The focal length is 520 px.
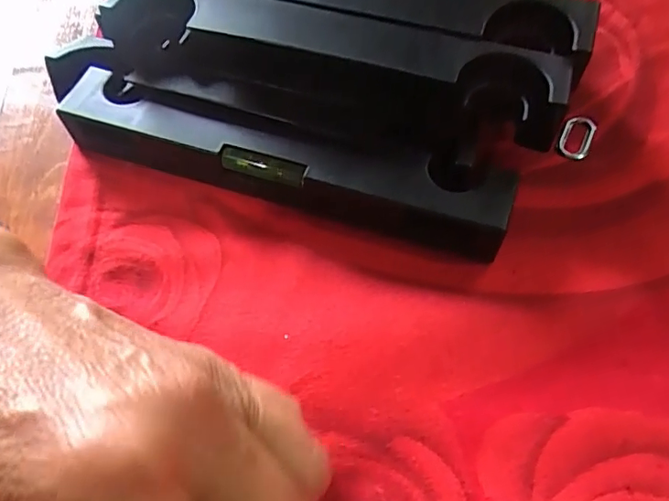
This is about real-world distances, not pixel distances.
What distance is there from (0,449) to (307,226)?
136mm

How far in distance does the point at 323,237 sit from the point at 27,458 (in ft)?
0.437

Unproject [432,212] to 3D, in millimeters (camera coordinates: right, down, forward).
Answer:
(36, -14, 194)

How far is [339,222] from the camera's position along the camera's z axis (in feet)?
0.711

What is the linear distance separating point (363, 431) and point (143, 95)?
169 mm

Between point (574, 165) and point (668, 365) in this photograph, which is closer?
point (668, 365)

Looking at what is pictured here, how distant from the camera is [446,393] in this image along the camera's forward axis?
18.0cm

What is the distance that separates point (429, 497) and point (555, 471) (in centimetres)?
4.1

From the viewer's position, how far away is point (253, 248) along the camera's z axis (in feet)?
0.705

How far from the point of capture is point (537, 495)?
6.45 inches

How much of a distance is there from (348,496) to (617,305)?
12.0 centimetres

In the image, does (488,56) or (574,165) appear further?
(574,165)

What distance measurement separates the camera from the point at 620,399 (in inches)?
7.01

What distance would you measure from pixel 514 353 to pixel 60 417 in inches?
5.65

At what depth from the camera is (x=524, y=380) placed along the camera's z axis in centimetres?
18.2

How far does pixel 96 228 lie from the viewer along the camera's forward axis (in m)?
0.222

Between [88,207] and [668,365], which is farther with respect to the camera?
[88,207]

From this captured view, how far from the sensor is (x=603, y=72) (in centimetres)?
25.8

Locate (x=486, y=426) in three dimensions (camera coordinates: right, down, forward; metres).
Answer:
(0.051, 0.059, 0.175)

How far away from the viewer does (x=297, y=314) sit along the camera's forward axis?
194 millimetres

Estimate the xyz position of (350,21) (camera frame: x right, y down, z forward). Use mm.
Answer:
(6, -93, 213)
